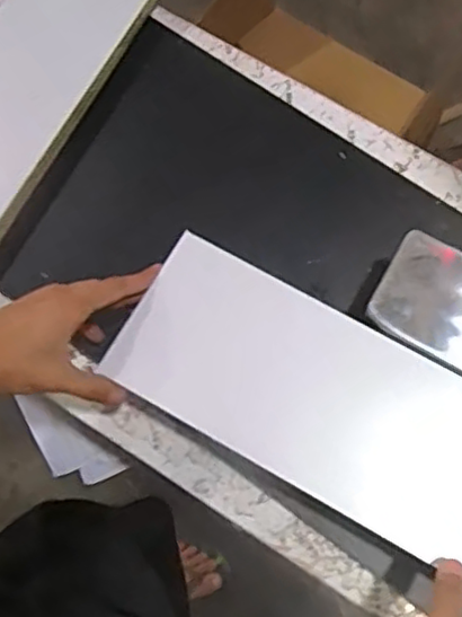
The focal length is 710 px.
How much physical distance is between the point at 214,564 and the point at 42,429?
25.46 inches

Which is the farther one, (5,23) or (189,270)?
(5,23)

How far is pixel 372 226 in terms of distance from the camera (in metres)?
0.684

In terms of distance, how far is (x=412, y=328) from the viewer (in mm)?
570

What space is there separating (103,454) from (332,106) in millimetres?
490

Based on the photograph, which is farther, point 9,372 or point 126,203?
point 126,203

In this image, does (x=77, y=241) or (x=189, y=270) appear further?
(x=77, y=241)

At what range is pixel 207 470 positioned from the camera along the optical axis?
660 millimetres

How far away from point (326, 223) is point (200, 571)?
0.938 meters

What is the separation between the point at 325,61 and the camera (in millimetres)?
1502

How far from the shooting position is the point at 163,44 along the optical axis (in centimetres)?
78.3

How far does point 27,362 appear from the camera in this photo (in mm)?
554

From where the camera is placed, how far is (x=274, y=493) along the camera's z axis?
635mm

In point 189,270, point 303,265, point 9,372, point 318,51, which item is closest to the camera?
point 9,372

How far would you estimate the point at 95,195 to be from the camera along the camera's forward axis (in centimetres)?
70.9

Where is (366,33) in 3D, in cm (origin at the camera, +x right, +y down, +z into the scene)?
(35.2, -71.4, 176.9)

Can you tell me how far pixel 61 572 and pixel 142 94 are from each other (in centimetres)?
47.2

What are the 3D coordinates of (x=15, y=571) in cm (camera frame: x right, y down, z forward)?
(-14.2, 17.4, 50.4)

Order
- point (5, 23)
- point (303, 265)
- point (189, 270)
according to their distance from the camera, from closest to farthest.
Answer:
1. point (189, 270)
2. point (303, 265)
3. point (5, 23)

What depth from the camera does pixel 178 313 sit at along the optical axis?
0.614 meters

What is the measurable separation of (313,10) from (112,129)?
4.017 ft

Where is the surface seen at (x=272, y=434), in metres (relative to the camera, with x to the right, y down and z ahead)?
(0.038, 0.110, 0.635)

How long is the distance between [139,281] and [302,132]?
0.243 meters
